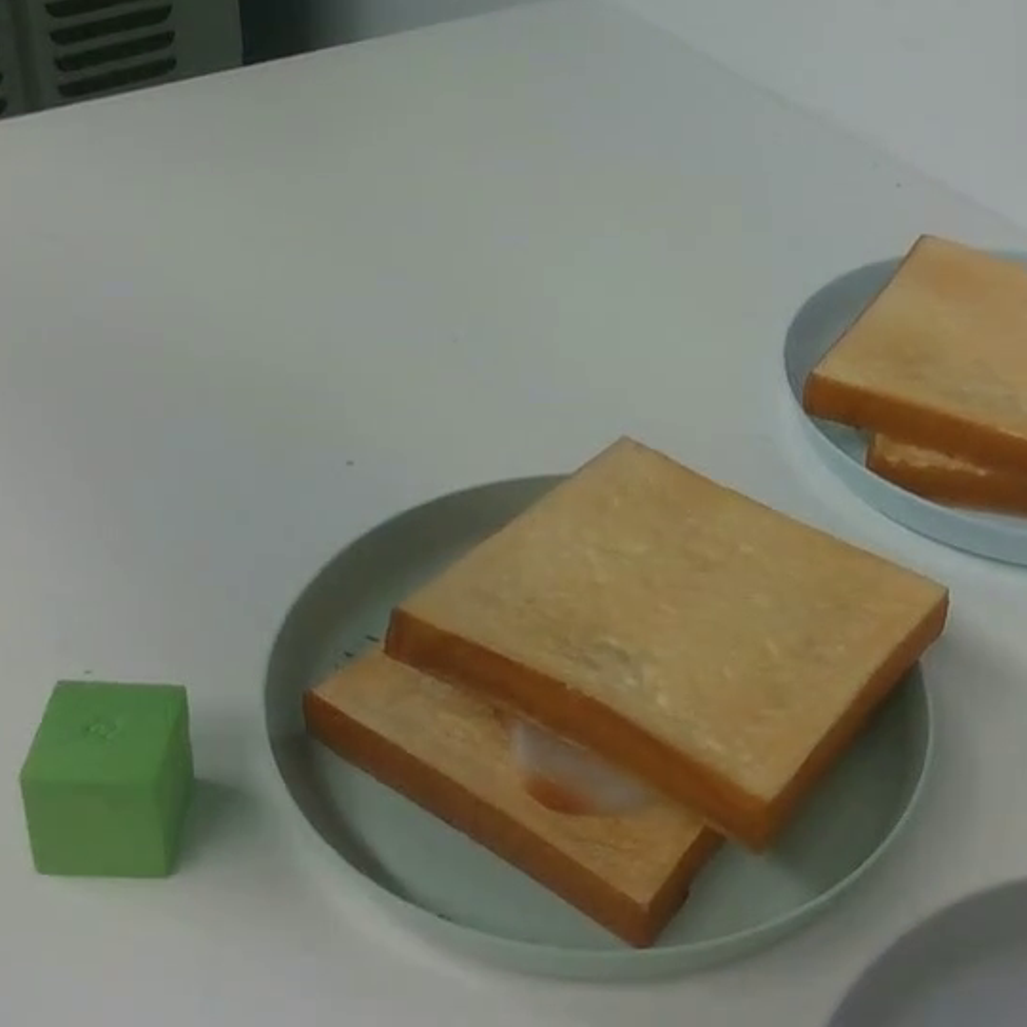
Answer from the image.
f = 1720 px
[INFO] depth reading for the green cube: 17 inches
